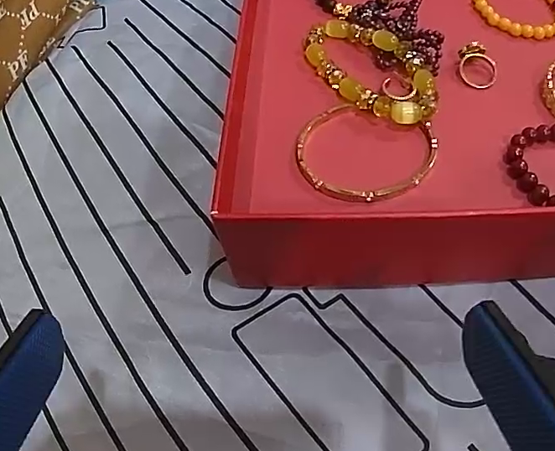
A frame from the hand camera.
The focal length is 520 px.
The z-distance from the camera to the spot at [537, 269] is 17.4 centimetres.
The camera depth at the spot at [11, 169] is 23.0 centimetres.
Given the spot at [199, 6] and the spot at [396, 76], the farther one from the lens is the spot at [199, 6].
The spot at [192, 93] has a depth from the camera of 25.0 centimetres.
Judging by eye, the spot at [225, 16] is 28.5 centimetres from the camera.
